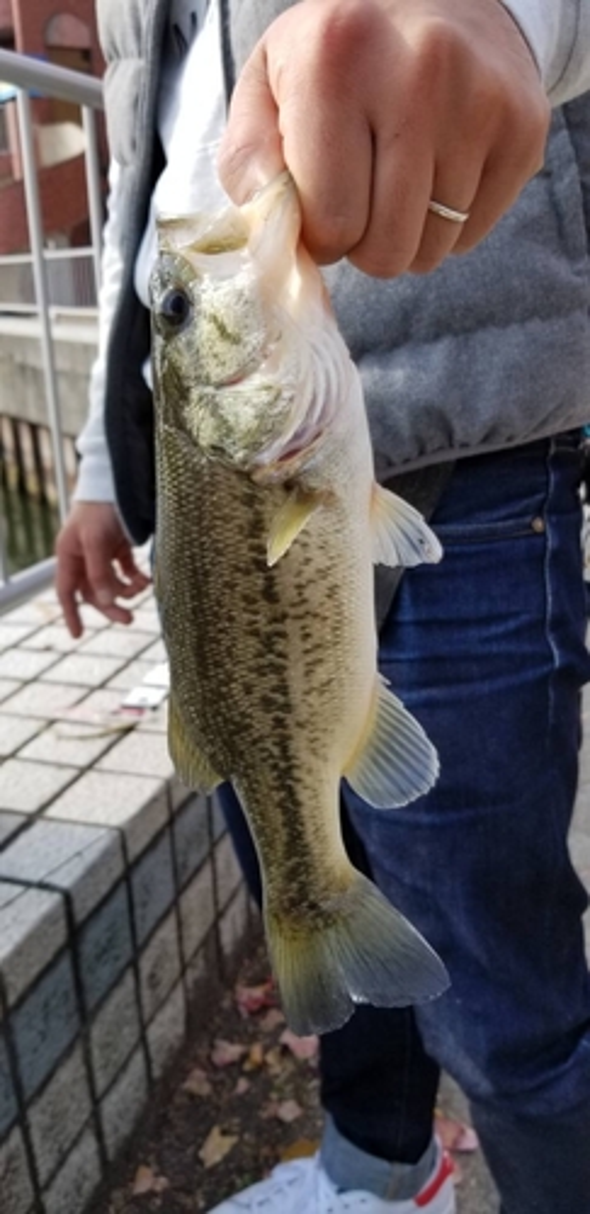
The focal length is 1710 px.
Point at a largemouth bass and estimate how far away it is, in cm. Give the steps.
Pixel: (282, 591)
Edge pixels: (224, 212), (341, 1020)
Apparent span = √((341 - 224)² + (1020 - 212)²) = 816 px
True span ≈ 33.0 cm
Depth = focal length × true span / apparent span = 1710 × 33.0 / 816 = 69.2 cm
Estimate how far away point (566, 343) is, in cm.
74.3
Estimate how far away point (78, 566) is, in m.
1.00
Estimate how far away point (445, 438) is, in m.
0.74
